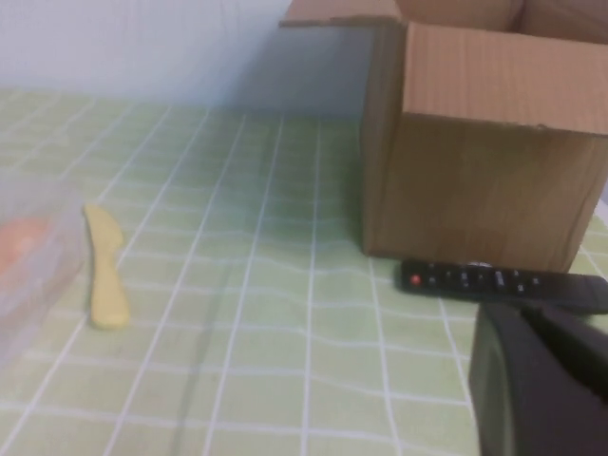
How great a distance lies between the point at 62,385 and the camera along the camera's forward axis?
1.036ft

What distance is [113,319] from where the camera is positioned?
1.180 ft

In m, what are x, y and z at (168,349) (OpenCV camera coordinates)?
(-0.077, 0.069, 0.346)

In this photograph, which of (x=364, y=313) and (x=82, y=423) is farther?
(x=364, y=313)

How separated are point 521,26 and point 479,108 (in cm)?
34.5

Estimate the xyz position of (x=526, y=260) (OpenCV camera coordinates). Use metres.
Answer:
(0.175, 0.020, 0.438)

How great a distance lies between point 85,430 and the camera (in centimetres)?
29.1

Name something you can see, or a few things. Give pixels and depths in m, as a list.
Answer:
- black remote (503,282): 0.418 m

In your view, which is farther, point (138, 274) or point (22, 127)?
point (22, 127)

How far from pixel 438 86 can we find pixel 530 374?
0.286 meters

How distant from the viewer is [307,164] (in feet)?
1.972

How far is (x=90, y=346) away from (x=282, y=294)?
129mm

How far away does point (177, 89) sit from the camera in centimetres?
72.3

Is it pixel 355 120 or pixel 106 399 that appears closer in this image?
pixel 106 399

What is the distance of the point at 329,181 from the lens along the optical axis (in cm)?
56.8

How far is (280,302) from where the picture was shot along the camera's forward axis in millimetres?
393

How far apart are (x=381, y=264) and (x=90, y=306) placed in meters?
0.213

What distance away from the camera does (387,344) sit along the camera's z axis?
36.6cm
